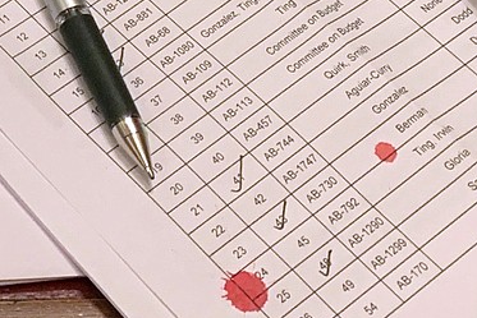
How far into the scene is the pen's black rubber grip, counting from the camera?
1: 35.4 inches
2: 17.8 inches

2

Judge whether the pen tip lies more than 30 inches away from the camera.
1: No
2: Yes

1

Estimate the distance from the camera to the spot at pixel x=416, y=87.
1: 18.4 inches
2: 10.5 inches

1

